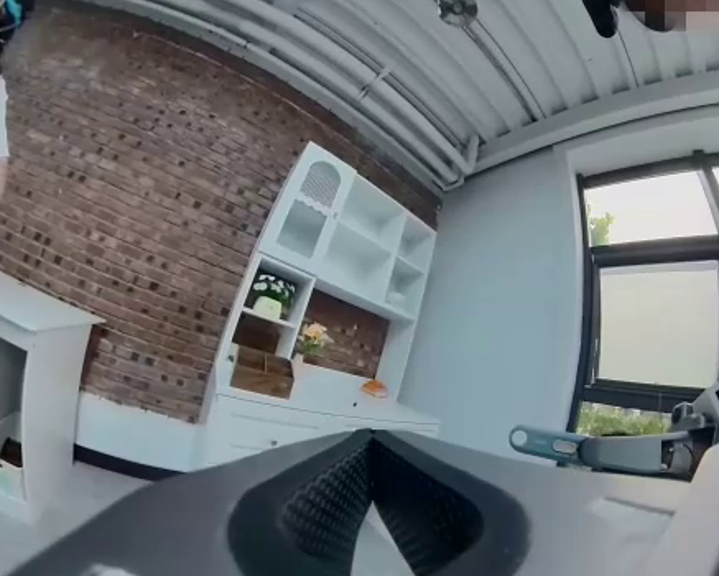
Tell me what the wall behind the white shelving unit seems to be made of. It seems to be made of brick.
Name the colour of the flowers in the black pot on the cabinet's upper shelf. The pot is pale, not black; the flowers are white.
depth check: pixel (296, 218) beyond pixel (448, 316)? no
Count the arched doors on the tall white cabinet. There is one arched door on the cabinet.
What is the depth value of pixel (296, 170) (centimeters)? It's 116.2 cm away.
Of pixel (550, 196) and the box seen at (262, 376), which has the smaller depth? the box seen at (262, 376)
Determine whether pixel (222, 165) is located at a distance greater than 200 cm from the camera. no
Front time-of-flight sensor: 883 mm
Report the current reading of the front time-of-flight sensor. The front time-of-flight sensor reads 883 mm.
